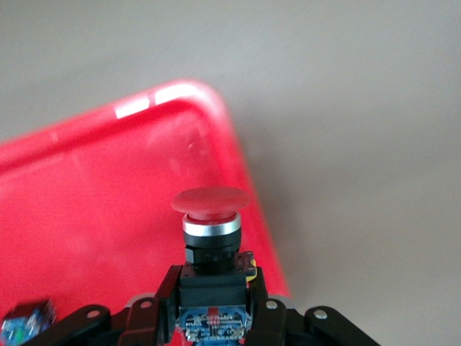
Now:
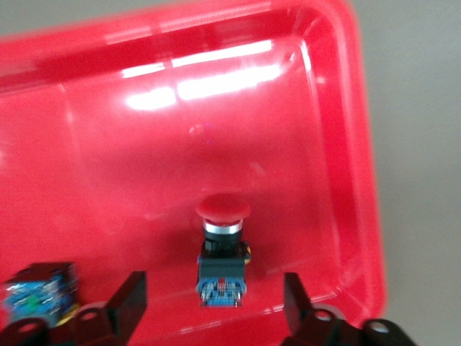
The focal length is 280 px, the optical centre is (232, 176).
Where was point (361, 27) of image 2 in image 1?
[241, 90]
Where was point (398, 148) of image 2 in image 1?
[291, 177]
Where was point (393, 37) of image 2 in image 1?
[268, 94]
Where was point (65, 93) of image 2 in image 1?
[20, 175]
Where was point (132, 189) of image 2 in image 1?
[85, 238]
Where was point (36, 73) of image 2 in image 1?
out of view
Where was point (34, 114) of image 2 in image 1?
[0, 194]
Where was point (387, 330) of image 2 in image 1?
on the gripper
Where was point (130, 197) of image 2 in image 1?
[85, 243]
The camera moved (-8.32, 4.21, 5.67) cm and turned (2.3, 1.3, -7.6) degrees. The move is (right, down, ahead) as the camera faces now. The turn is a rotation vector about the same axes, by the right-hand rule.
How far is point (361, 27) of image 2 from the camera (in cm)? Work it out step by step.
Match in image 1: (241, 90)
Lens distortion: small
Without the rotation = (241, 90) rotated by (-2.3, -1.3, 7.6) degrees = (245, 104)
Disparity in x = 245 - 361 = -116 px
Pixels from centre = 245 - 232 = 13 px
Depth = (focal length * move right - pixels from centre * move ahead) / disparity = (280 * (-8.32) - 13 * 5.67) / (-116) = (-2329.6 - 73.71) / (-116) = -2403.31 / (-116) = 20.7 cm
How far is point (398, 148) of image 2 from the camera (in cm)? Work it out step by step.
Match in image 1: (291, 177)
Lens distortion: small
Without the rotation = (291, 177) rotated by (-2.3, -1.3, 7.6) degrees = (283, 196)
Disparity in x = 283 - 398 = -115 px
Pixels from centre = 283 - 232 = 51 px
Depth = (focal length * move right - pixels from centre * move ahead) / disparity = (280 * (-8.32) - 51 * 5.67) / (-115) = (-2329.6 - 289.17) / (-115) = -2618.77 / (-115) = 22.8 cm
